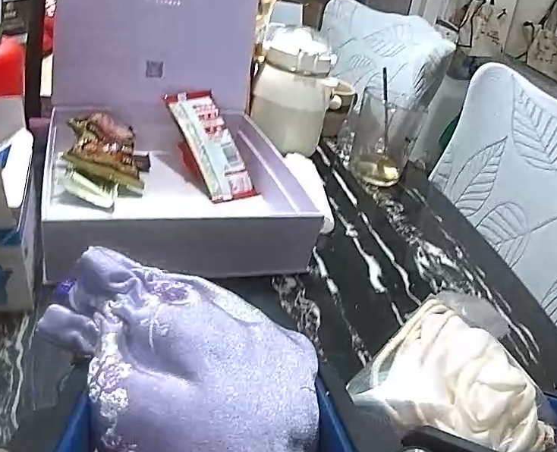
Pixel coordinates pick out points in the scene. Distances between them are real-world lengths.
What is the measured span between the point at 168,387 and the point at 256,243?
0.910 feet

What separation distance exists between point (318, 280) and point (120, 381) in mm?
318

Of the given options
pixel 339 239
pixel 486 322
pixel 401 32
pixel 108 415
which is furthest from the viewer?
pixel 401 32

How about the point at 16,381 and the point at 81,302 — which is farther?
the point at 16,381

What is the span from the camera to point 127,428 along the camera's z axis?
0.269 ft

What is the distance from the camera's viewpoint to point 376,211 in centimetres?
53.4

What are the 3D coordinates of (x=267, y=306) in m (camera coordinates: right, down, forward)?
(-0.008, 0.062, 0.355)

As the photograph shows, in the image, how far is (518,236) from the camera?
0.563 meters

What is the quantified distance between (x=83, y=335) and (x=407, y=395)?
95mm

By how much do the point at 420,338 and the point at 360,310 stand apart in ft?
0.756

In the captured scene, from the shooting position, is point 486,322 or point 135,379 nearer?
point 135,379

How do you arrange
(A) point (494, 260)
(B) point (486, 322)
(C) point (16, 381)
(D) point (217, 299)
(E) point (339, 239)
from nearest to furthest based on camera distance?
(D) point (217, 299)
(C) point (16, 381)
(B) point (486, 322)
(E) point (339, 239)
(A) point (494, 260)

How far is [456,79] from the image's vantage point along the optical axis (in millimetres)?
2140

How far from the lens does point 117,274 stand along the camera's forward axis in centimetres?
10.5

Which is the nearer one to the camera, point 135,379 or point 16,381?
point 135,379

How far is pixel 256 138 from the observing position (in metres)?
0.497

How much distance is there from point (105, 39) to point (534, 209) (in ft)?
1.831

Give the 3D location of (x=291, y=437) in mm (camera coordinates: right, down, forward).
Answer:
(4, 44, 92)

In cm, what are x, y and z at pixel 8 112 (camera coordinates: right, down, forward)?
(-20.4, -9.1, 30.8)

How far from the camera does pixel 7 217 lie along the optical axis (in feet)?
0.795

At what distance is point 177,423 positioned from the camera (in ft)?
0.276

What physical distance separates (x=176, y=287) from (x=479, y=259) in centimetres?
47.7

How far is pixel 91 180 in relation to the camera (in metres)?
0.409
